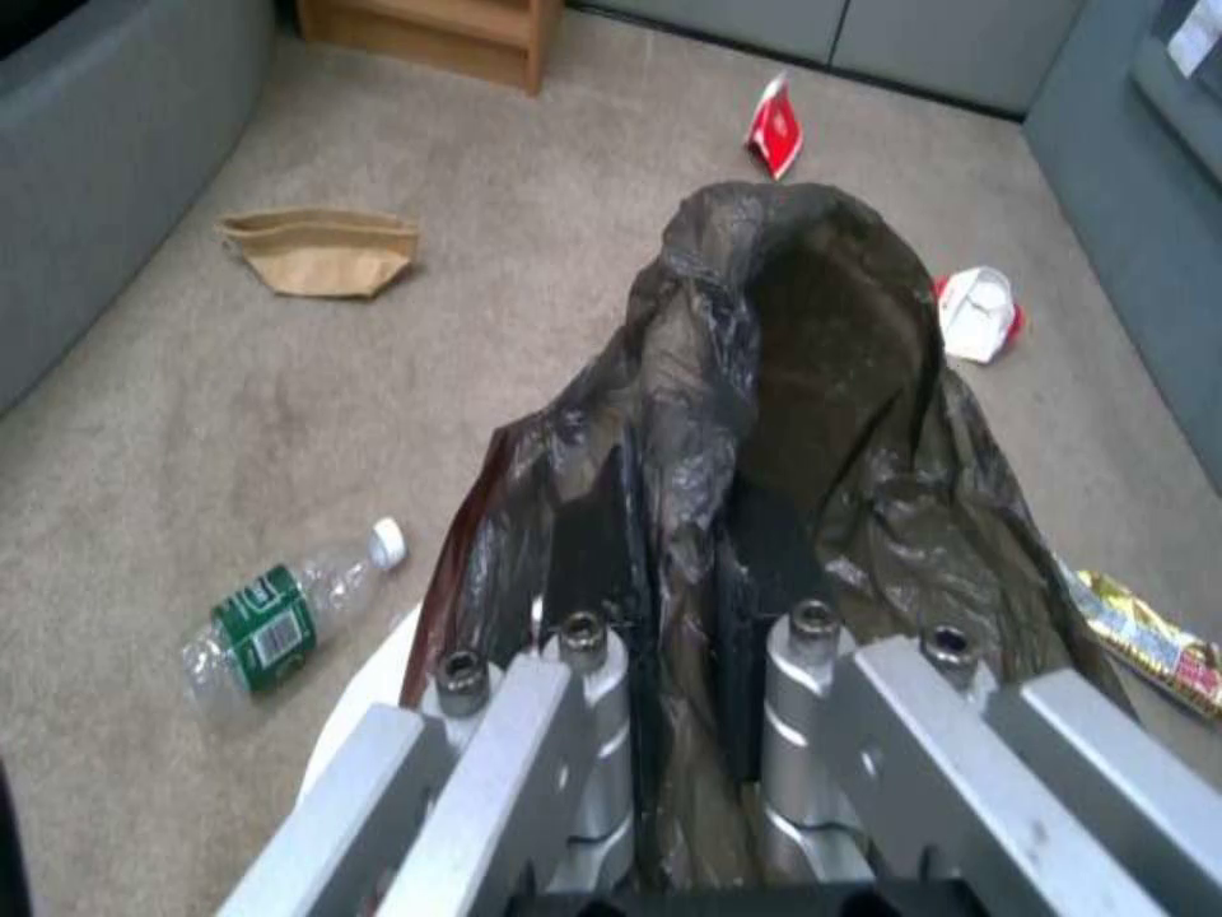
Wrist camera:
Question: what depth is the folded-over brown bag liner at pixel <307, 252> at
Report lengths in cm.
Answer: 74.2

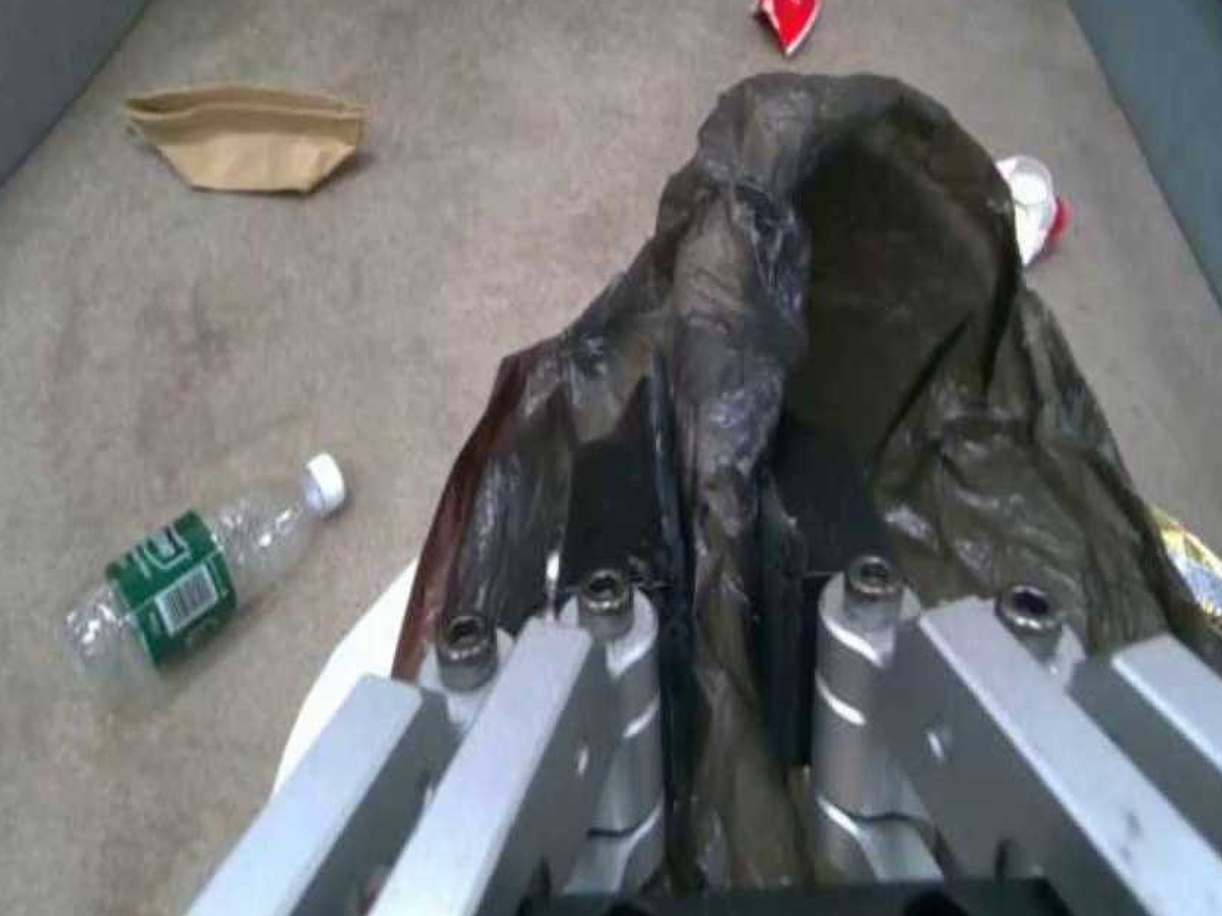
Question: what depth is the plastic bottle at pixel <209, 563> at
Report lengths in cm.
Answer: 47.1

